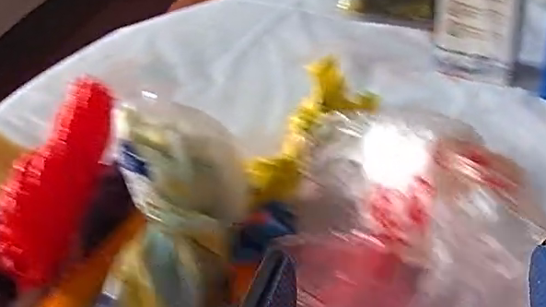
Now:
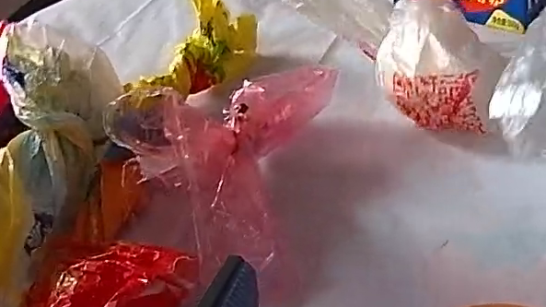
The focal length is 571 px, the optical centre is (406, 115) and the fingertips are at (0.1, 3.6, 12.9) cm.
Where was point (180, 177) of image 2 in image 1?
[323, 293]
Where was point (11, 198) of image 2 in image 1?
out of view
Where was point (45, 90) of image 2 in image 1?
[175, 187]
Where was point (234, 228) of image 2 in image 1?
out of view
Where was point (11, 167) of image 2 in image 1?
[147, 281]
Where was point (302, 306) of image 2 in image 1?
out of view
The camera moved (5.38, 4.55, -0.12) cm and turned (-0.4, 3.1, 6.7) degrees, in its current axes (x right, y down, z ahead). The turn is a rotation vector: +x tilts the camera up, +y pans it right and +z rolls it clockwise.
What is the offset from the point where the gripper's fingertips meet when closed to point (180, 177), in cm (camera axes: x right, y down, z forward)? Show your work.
Match in image 1: (323, 293)
Lens distortion: too large to triangulate
Depth by eye ≈ 19.3 cm
Right of the camera ≈ -8.1 cm
Down from the camera ≈ 2.2 cm
From the fingertips = (right, down, depth) − fingertips = (-8.1, 2.2, 19.3) − (0.1, 3.6, 12.9) = (-8.2, -1.4, 6.4) cm
Is that point where the fingertips would close? no
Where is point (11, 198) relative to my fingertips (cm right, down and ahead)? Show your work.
Match in image 1: out of view, so can't triangulate
Depth by eye ≈ 15.9 cm
Right of the camera ≈ -13.5 cm
Down from the camera ≈ 2.8 cm
From the fingertips = (right, down, depth) − fingertips = (-13.5, 2.8, 15.9) − (0.1, 3.6, 12.9) = (-13.6, -0.8, 3.0) cm
Is that point where the fingertips would close? no
